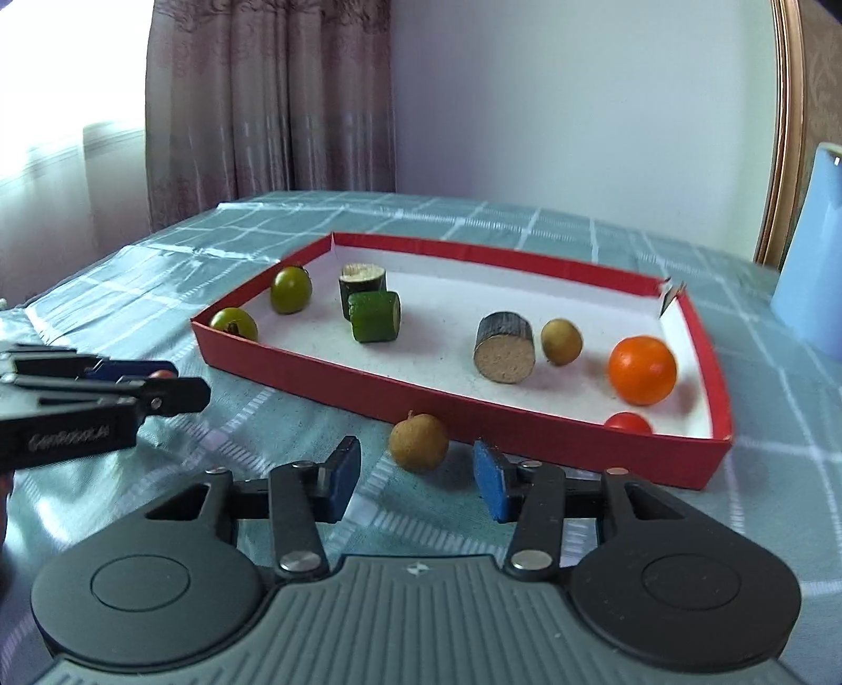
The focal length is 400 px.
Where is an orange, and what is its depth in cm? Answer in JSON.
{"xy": [641, 364], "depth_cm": 19.6}
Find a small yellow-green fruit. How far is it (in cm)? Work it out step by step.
Position in the image: (419, 438)
Edge pixels: (397, 464), (440, 422)
Apparent size = √((440 − 397)² + (464 − 422)²) = 60 px
Actual size ≈ 2.6 cm
Distance from the camera = focal length × actual size ÷ apparent size = 400 × 2.6 ÷ 60 = 17.3 cm
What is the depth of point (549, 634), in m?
0.040
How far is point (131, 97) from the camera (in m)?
0.637
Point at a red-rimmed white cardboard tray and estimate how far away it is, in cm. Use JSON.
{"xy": [551, 417], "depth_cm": 15.9}
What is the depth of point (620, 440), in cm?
15.1
